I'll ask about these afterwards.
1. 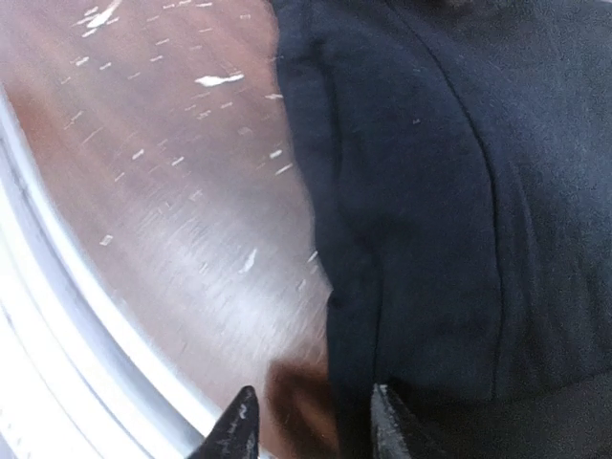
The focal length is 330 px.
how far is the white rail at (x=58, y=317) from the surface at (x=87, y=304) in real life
Approximately 24 mm.
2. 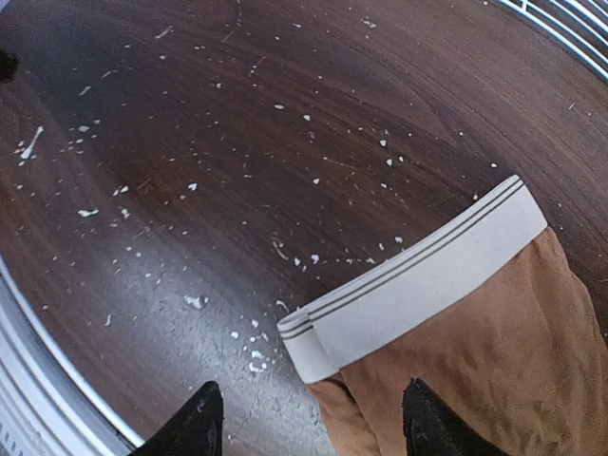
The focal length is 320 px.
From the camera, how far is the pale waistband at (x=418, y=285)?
Approximately 154 mm.
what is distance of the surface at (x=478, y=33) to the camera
Approximately 188 mm.
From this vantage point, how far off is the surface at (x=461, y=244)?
Approximately 153 mm.
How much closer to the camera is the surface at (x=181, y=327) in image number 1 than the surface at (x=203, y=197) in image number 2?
71 mm.
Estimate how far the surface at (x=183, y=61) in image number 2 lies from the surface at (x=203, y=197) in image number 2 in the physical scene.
Approximately 106 mm.
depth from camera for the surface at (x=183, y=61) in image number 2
Approximately 198 mm.
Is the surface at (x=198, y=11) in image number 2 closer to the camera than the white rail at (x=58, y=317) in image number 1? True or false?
False.
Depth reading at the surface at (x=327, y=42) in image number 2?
Approximately 193 mm.
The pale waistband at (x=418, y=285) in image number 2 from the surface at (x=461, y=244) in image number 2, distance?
Approximately 31 mm.
